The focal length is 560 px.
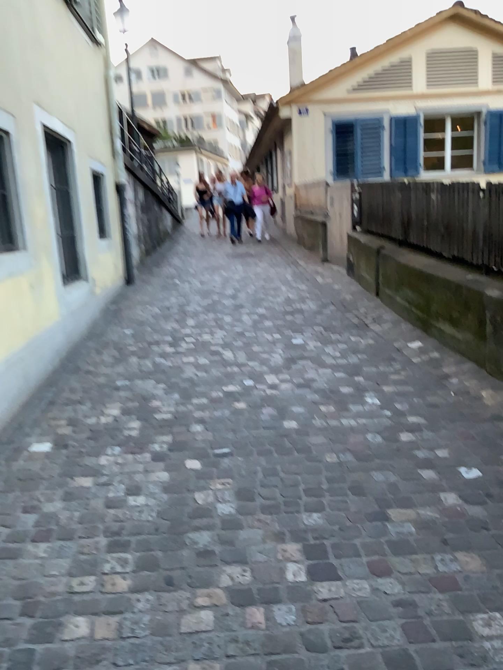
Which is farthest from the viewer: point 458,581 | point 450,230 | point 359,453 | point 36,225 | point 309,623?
point 450,230

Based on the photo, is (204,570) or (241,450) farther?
(241,450)

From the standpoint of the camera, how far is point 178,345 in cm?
490

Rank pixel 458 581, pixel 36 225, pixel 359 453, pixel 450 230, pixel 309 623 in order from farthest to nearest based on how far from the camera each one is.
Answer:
1. pixel 450 230
2. pixel 36 225
3. pixel 359 453
4. pixel 458 581
5. pixel 309 623

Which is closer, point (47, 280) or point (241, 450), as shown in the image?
point (241, 450)

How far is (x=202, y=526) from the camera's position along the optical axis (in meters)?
2.28

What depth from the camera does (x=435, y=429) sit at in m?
3.14

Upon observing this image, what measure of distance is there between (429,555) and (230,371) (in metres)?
2.31

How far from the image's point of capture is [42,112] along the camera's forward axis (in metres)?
4.32

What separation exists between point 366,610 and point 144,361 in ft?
9.88

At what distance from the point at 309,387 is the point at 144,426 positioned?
120cm

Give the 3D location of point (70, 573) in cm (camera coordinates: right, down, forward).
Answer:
(-65, 88, 200)

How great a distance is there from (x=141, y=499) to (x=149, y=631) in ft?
2.55

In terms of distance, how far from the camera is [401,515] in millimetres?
2332

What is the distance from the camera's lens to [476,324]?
4.00m

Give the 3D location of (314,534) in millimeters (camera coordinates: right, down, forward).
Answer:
(254, 820, 2209)

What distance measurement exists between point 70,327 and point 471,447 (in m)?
3.18

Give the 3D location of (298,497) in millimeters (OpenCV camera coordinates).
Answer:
(215, 755, 2473)

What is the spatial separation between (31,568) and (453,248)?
3.74 m

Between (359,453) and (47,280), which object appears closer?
(359,453)

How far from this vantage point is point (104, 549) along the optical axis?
2135 mm

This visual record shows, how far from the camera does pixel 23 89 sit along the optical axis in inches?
152

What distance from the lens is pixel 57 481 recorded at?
265 centimetres
